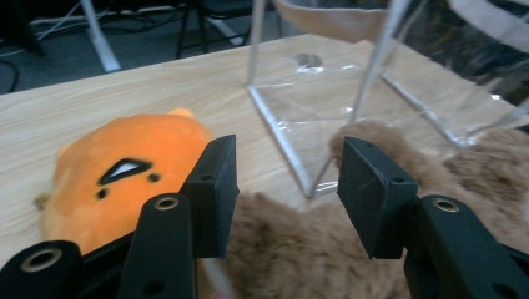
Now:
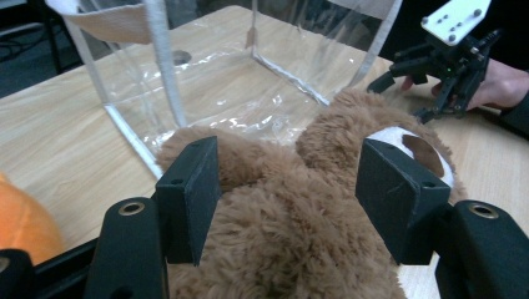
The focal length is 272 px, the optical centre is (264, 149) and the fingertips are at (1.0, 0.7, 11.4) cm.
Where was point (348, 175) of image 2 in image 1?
[510, 207]
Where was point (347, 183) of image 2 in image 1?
[508, 215]
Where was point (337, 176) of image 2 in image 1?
[497, 205]
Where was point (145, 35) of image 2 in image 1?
[360, 35]
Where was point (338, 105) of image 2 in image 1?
[495, 141]
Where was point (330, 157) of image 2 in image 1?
[490, 186]
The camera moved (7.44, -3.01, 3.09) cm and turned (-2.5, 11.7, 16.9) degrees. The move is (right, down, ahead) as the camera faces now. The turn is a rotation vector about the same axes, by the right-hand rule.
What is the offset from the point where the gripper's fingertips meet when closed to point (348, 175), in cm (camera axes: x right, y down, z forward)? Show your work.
Same point in image 1: (510, 207)
Lens distortion: small
Corrected for the turn = (510, 207) rotated by (2.5, -11.7, -16.9) degrees = (427, 132)
Parallax in x = 427 - 348 = 79 px
Pixels from centre = 427 - 264 = 163 px
Depth = (focal length * move right - pixels from centre * move ahead) / parallax = (272 * 7.44 - 163 * 3.09) / 79 = (2023.68 - 503.67) / 79 = 1520.01 / 79 = 19.2 cm
Right of the camera = (x - centre x) * depth / focal length = (348 - 264) * 19.2 / 272 = 5.9 cm
Down from the camera = (y - centre y) * depth / focal length = (175 - 149) * 19.2 / 272 = 1.8 cm
From the fingertips = (right, down, depth) - fingertips = (5.9, 1.8, 19.2) - (1.0, 0.7, 11.4) = (4.9, 1.1, 7.8) cm
Between the fingers? no
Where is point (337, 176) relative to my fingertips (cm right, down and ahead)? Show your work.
Same point in image 1: (497, 205)
Lens distortion: small
Corrected for the turn = (497, 205) rotated by (2.5, -11.7, -16.9) degrees = (418, 133)
Parallax in x = 418 - 337 = 81 px
Pixels from centre = 418 - 264 = 154 px
Depth = (focal length * move right - pixels from centre * move ahead) / parallax = (272 * 7.44 - 154 * 3.09) / 81 = (2023.68 - 475.86) / 81 = 1547.82 / 81 = 19.1 cm
Right of the camera = (x - centre x) * depth / focal length = (337 - 264) * 19.1 / 272 = 5.1 cm
Down from the camera = (y - centre y) * depth / focal length = (176 - 149) * 19.1 / 272 = 1.9 cm
From the fingertips = (right, down, depth) - fingertips = (5.1, 1.9, 19.1) - (1.0, 0.7, 11.4) = (4.1, 1.2, 7.7) cm
Between the fingers? no
